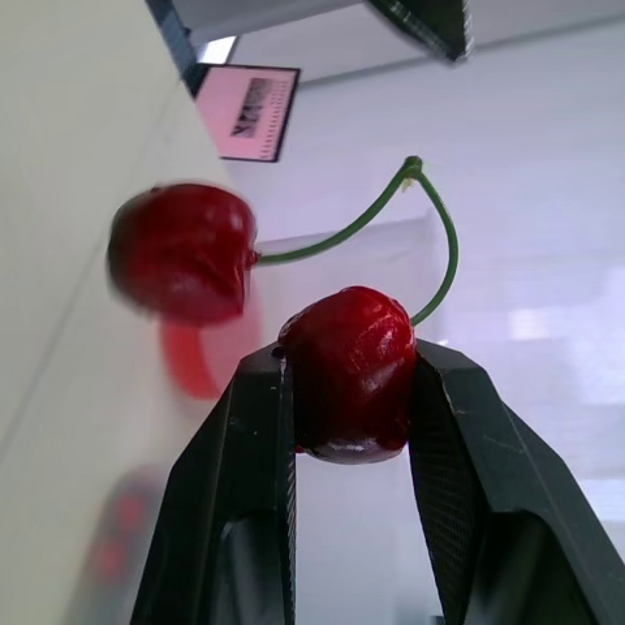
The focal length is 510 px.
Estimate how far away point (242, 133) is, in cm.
90.9
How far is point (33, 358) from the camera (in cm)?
33.3
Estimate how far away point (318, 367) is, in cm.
8.7
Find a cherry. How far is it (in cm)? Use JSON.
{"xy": [349, 345], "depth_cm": 8.5}
